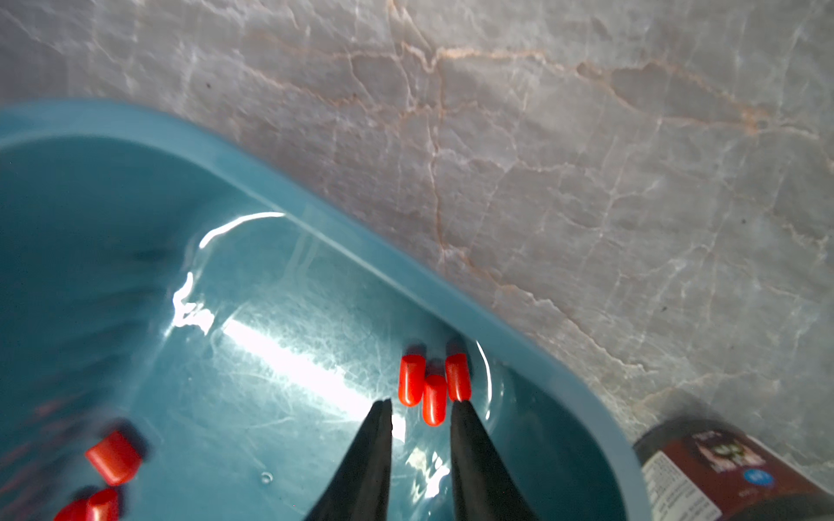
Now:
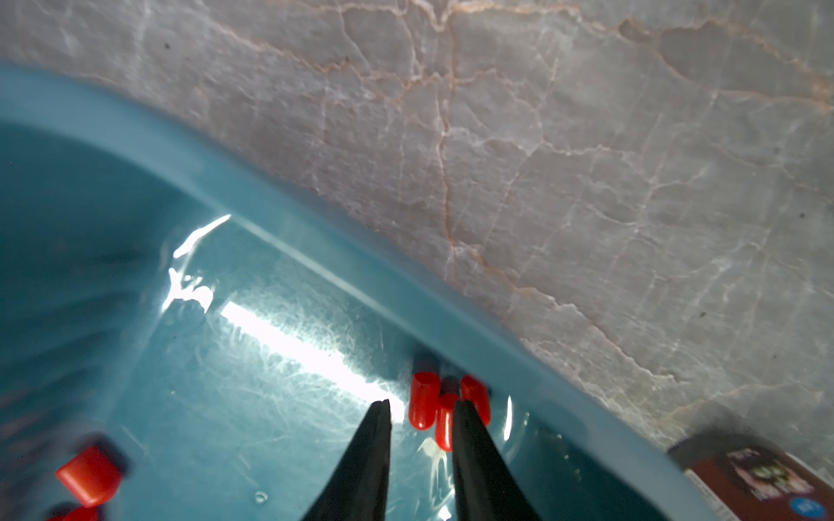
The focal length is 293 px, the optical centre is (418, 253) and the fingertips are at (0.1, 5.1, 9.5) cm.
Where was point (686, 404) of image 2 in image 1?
[656, 392]
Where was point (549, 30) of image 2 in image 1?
[519, 71]
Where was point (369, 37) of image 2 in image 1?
[372, 78]
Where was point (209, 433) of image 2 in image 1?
[220, 416]
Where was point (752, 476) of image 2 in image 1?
[712, 453]
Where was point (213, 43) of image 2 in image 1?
[245, 83]
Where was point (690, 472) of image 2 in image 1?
[660, 453]
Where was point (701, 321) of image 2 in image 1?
[663, 314]
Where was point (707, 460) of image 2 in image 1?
[676, 442]
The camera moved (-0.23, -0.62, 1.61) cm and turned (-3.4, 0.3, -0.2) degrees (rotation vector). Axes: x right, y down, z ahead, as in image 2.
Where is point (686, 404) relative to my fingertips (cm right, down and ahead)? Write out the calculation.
Same point in image 1: (656, 392)
Lens distortion: small
With the camera's turn undone = (656, 392) rotated by (3.4, -0.3, 0.2) degrees = (647, 372)
Disparity in x = 647 − 686 = -39 px
Pixels from centre = 647 − 418 = 229 px
Depth = (focal length × move right − pixels from centre × move ahead) / disparity = (293 × (-0.23) − 229 × 1.61) / (-39) = (-67.39 − 368.69) / (-39) = -436.08 / (-39) = 11.2 cm
Right of the camera ≈ 10.3 cm
Down from the camera ≈ 5.4 cm
From the fingertips = (right, down, depth) − fingertips = (10.3, 5.4, 11.2) − (0.1, 5.1, 9.5) = (10.2, 0.3, 1.7) cm
If I closed now, would that point be between the fingertips? no
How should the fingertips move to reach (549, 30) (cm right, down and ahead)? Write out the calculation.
Same point in image 1: (519, 71)
Lens distortion: small
With the camera's turn undone = (519, 71) rotated by (3.4, -0.3, 0.2) degrees = (522, 47)
Disparity in x = 522 − 549 = -27 px
Pixels from centre = 522 − 418 = 104 px
Depth = (focal length × move right − pixels from centre × move ahead) / disparity = (293 × (-0.23) − 104 × 1.61) / (-27) = (-67.39 − 167.44) / (-27) = -234.83 / (-27) = 8.7 cm
Right of the camera ≈ 3.9 cm
Down from the camera ≈ -6.2 cm
From the fingertips = (right, down, depth) − fingertips = (3.9, -6.2, 8.7) − (0.1, 5.1, 9.5) = (3.8, -11.3, -0.8) cm
If I closed now, would that point be between the fingertips? no
